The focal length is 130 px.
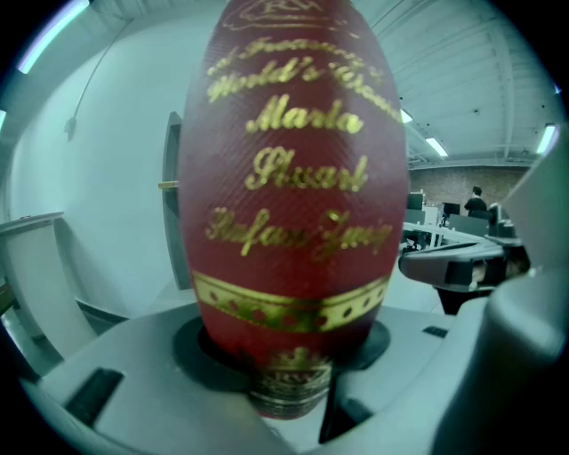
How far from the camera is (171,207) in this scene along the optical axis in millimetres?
346

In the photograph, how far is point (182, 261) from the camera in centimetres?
34.7

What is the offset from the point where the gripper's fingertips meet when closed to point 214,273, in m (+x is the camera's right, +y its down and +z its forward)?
(-0.040, -0.032, -0.054)

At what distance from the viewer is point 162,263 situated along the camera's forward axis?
46.0 centimetres

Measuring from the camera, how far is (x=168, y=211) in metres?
0.328

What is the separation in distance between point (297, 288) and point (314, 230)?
2.4cm

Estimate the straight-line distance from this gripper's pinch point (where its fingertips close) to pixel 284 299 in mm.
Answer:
63

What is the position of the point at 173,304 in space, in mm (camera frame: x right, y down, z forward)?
(-343, 240, 312)

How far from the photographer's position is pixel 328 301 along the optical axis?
2.06 inches

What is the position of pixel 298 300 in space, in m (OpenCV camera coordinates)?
(0.006, 0.031, 0.052)

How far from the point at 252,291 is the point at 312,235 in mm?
34

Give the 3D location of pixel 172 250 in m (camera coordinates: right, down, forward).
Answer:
(-0.337, 0.069, 0.335)

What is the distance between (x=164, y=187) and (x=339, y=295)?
1.394 feet

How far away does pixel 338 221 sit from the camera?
0.047m

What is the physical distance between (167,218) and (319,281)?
458 millimetres

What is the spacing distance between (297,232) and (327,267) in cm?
1.9

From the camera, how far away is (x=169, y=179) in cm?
32.9

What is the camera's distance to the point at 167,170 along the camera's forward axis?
0.314 m

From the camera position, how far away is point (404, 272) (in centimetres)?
11.6
